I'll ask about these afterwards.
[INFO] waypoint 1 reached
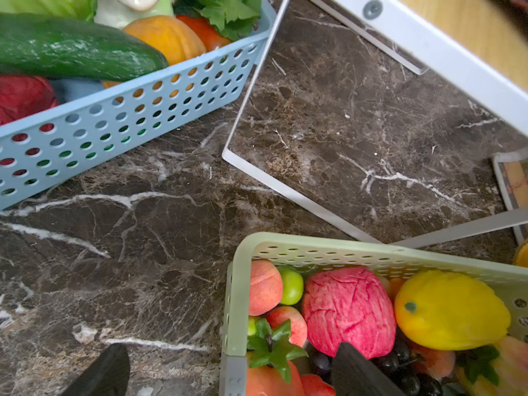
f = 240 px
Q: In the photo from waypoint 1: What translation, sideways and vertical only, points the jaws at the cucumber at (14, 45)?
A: 11.5 cm left; 10.7 cm up
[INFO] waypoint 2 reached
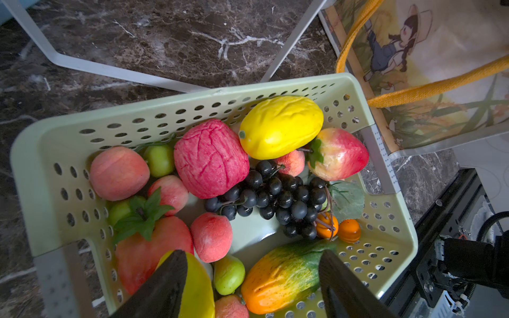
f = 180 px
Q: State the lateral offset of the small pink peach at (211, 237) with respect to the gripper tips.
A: 3.4 cm left
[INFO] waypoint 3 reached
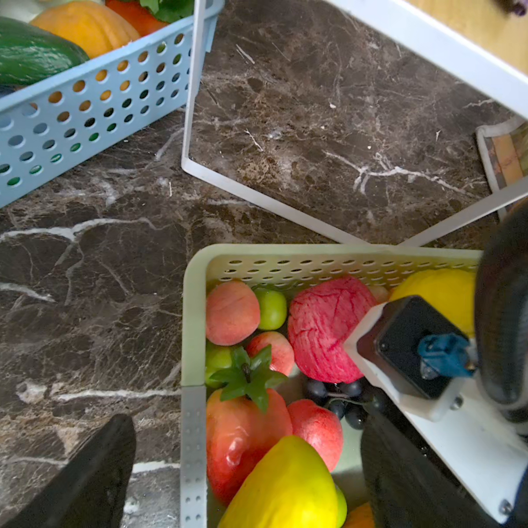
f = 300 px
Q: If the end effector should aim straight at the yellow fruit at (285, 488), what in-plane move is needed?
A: 1.8 cm right; 5.5 cm down
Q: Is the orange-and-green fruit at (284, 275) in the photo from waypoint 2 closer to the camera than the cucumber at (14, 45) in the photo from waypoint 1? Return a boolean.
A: false
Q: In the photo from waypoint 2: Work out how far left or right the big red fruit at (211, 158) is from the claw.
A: 3.2 cm left
